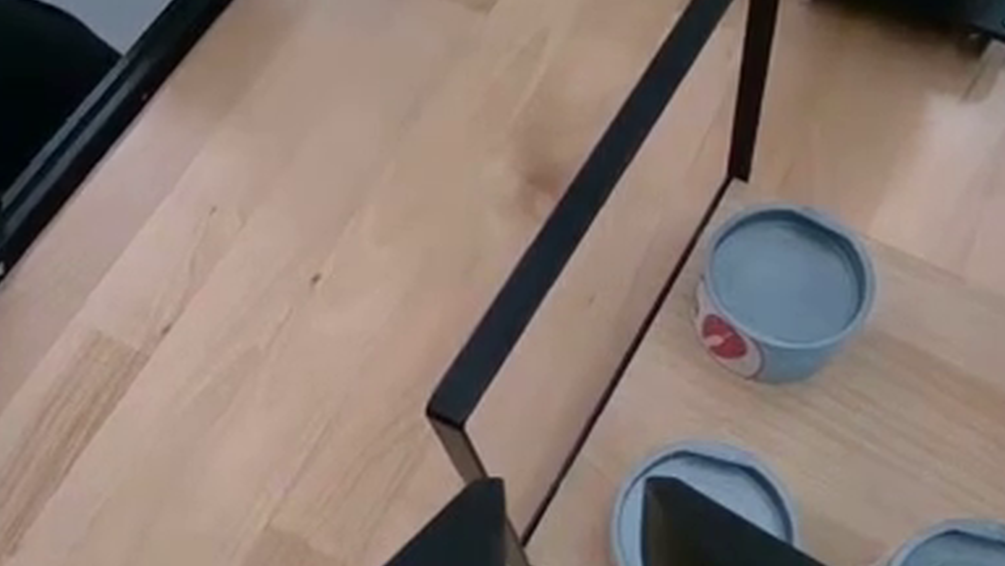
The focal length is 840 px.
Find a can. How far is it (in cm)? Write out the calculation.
Position in the image: (786, 286)
Edge pixels: (762, 382), (807, 209)
Span in pixels = √((807 − 762)² + (382 − 209)²) = 179 px
Physical span ≈ 7.1 cm
Distance from the camera = focal length × physical span / span in pixels = 840 × 7.1 / 179 = 33.3 cm
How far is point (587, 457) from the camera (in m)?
0.328
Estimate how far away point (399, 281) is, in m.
0.406
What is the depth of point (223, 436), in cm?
37.9
